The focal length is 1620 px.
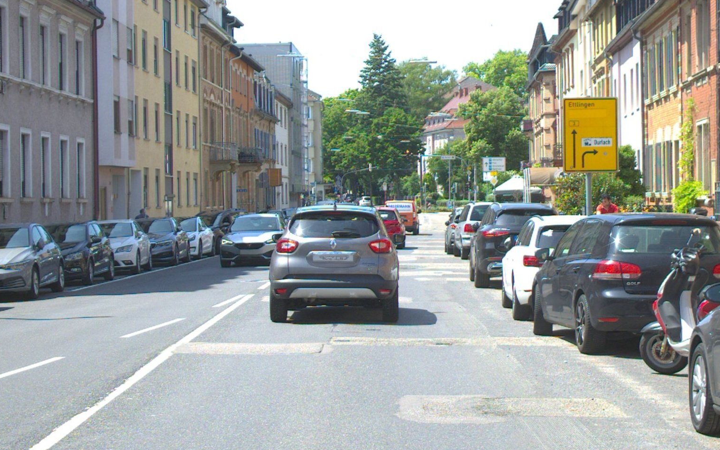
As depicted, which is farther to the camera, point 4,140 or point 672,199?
point 672,199

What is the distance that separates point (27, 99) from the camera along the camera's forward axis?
44647 mm

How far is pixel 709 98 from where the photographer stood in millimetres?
44510

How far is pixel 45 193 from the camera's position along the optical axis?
46.6 metres

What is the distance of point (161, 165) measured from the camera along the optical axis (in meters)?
66.0

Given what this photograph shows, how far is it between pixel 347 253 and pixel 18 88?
24587 millimetres

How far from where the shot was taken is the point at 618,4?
68.8 meters

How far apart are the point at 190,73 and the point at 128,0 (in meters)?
17.0

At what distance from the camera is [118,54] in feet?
183

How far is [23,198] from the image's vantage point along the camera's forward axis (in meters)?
44.2

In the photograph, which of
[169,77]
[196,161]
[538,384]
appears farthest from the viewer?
[196,161]

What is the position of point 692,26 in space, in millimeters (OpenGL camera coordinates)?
(9851, 5853, -47828)

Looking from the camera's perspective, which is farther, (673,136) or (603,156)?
(673,136)

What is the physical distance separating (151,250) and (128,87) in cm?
1583

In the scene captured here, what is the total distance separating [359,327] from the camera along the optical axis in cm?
2235

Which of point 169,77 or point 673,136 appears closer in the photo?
point 673,136

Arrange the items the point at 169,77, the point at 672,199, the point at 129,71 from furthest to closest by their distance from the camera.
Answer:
the point at 169,77 → the point at 129,71 → the point at 672,199

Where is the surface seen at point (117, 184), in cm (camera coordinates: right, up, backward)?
(-852, 140, -5674)

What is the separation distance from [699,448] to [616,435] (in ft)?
2.60

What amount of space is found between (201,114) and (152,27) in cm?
1300

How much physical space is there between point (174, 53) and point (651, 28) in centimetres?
2232

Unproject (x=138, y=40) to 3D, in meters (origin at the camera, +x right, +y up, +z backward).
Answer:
(-7.97, 6.61, -58.21)

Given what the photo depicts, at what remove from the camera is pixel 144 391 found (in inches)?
562
